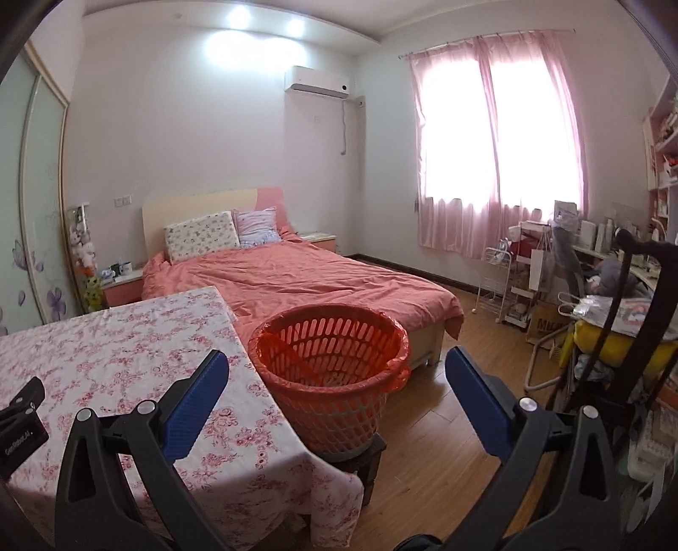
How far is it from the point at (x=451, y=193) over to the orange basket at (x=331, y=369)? 2.252 m.
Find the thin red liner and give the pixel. (x=271, y=339)
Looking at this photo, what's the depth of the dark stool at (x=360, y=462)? 0.437 m.
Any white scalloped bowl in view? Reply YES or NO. NO.
